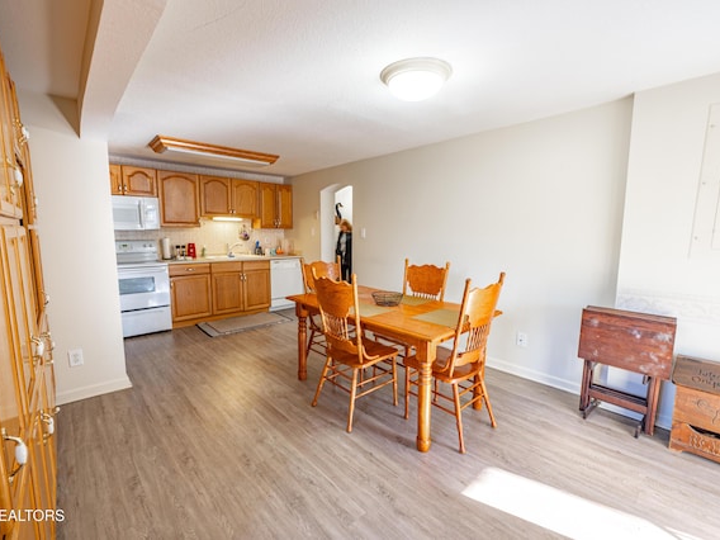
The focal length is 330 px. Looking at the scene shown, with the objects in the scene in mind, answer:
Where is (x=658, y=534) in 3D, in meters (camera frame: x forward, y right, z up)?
(1.49, 1.33, -1.18)

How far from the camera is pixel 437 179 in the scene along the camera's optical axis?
354 centimetres

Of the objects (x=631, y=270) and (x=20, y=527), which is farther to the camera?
(x=631, y=270)

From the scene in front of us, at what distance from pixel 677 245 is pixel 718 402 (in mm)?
953

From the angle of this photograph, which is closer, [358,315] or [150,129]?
[358,315]

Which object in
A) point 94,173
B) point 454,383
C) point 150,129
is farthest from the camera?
point 150,129

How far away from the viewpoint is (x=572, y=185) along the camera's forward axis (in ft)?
8.75

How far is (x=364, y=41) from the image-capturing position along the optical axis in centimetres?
164

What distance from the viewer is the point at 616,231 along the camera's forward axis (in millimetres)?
2484

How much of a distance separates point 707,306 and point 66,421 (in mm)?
4286

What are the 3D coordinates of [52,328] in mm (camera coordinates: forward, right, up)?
(2441, -2275, -437)

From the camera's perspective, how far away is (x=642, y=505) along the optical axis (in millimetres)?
1649

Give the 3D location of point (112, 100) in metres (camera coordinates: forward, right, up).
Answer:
(1.86, -1.40, 0.95)

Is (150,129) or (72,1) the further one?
(150,129)

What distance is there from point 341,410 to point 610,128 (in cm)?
287

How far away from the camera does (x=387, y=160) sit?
4.04m

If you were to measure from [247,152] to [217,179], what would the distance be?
3.96ft

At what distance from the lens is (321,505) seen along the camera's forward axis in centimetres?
163

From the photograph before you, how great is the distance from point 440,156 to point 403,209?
2.35ft

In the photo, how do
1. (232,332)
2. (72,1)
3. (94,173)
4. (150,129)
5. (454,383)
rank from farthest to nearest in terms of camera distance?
1. (232,332)
2. (150,129)
3. (94,173)
4. (454,383)
5. (72,1)

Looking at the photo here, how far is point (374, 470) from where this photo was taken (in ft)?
6.10

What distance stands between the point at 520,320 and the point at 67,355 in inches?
147

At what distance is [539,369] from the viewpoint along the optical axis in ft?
9.64
